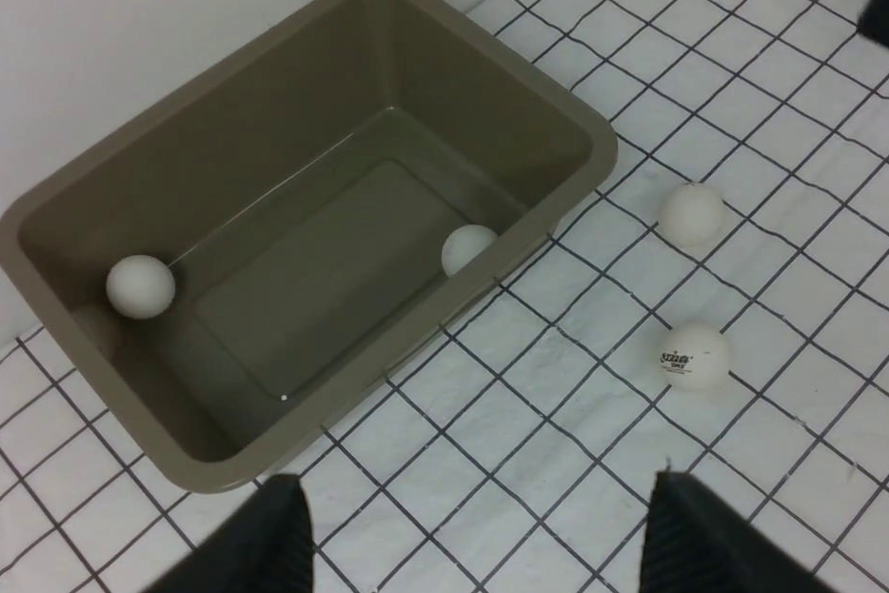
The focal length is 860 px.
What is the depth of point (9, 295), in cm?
53.8
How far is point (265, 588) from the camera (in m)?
0.093
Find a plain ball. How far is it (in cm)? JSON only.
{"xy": [141, 286], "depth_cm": 53.4}
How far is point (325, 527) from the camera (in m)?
0.481
